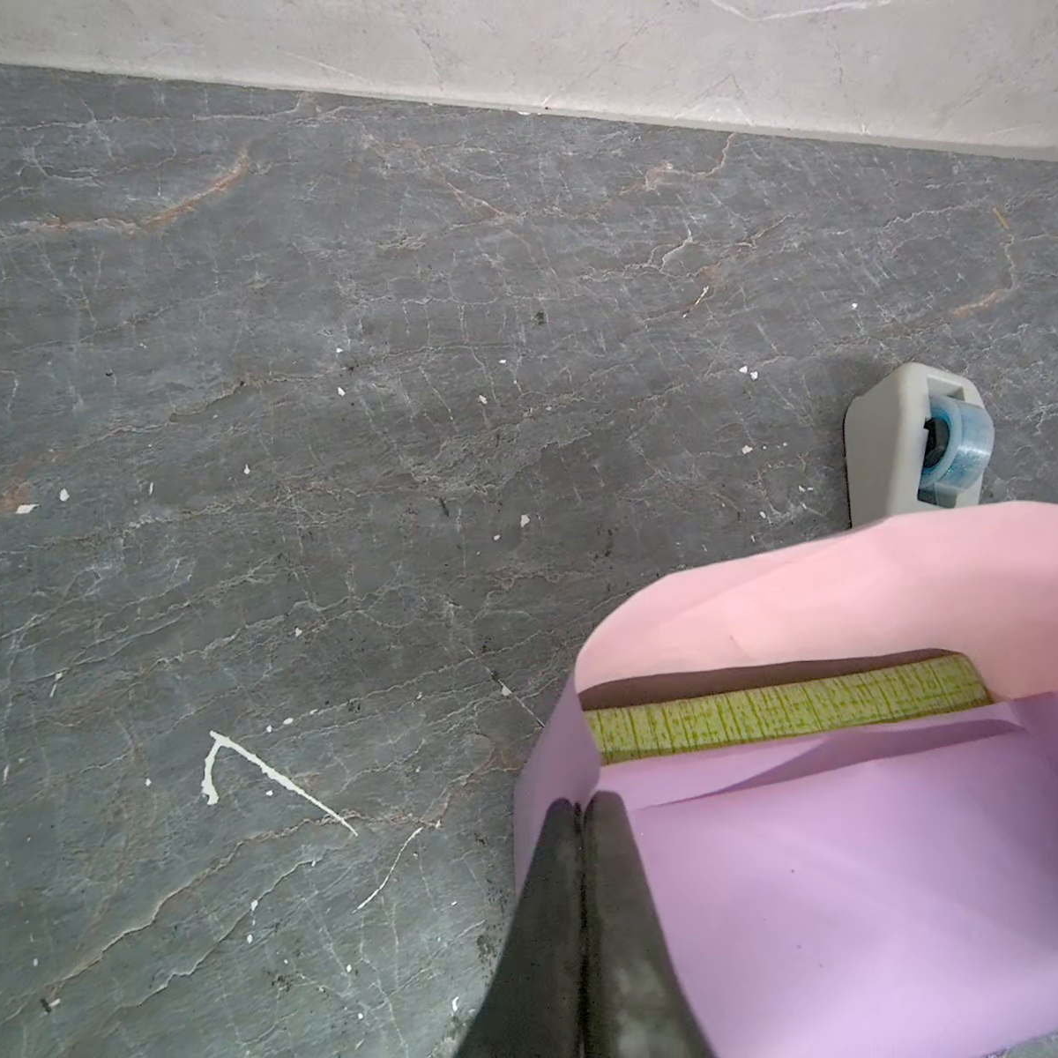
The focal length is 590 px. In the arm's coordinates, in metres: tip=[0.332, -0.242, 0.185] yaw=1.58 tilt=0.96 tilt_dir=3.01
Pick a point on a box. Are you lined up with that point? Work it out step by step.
Box: at (783, 720)
Going straight down, the gripper lands at: (580, 842)
Gap right in the picture ~ 0.059 m
Gap up in the picture ~ 0.023 m
Picture right, in the arm's axes = (cos(yaw), sin(yaw)) = (cos(1.58), sin(1.58)) = (-0.009, 1.000)
Picture up, in the arm's axes = (-sin(yaw), cos(yaw)) = (-1.000, -0.009)
Move = gap right * picture right + gap up * picture up = 0.059 * (-0.009, 1.000) + 0.023 * (-1.000, -0.009) = (-0.024, 0.059) m
Target = tip + move = (0.332, -0.242) + (-0.024, 0.059) = (0.308, -0.183) m
Length of the move = sqrt((-0.024)**2 + 0.059**2) = 0.064 m
Lined up (within 0.02 m)? 0.064 >= 0.02, so no
